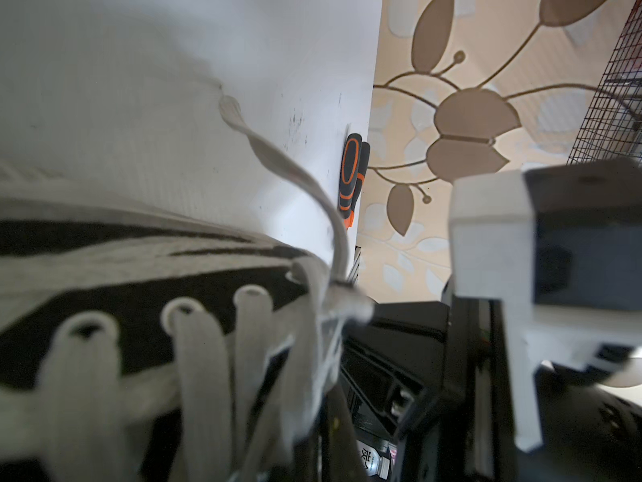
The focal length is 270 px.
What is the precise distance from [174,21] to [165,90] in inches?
0.91

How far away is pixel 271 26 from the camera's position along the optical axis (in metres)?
0.153

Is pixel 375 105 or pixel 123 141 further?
pixel 375 105

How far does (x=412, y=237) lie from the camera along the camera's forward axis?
23.36 inches

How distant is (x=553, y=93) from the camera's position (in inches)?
16.18

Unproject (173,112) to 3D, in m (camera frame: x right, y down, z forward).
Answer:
(-0.059, -0.048, 0.106)

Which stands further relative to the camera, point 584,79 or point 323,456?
point 584,79

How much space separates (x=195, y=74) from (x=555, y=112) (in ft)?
1.749

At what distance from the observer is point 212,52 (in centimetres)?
11.7

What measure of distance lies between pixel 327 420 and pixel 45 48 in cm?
11.6

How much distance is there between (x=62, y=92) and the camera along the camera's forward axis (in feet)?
0.238

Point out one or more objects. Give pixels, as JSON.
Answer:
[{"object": "laces", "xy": [194, 354]}]

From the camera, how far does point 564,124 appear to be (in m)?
0.421

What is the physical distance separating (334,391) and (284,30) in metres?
0.188

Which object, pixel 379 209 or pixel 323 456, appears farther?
pixel 379 209

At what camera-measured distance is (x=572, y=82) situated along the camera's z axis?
39.7 centimetres

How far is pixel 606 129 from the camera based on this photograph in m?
0.400

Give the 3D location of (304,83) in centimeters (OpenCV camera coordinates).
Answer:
(-1.3, -11.4, 20.8)
